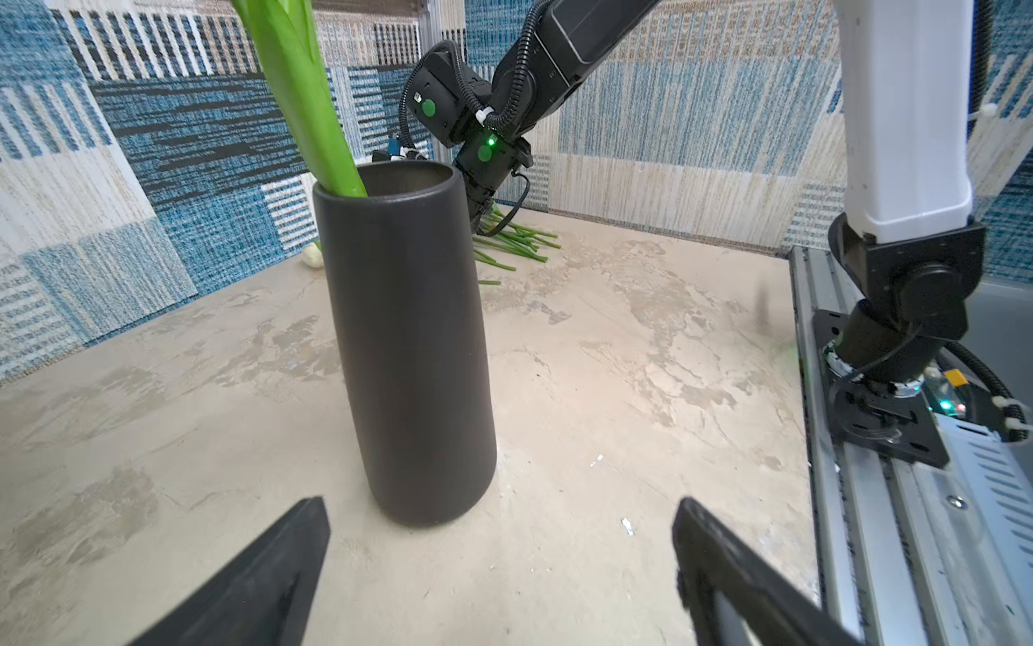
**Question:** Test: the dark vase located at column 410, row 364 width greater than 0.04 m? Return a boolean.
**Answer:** true

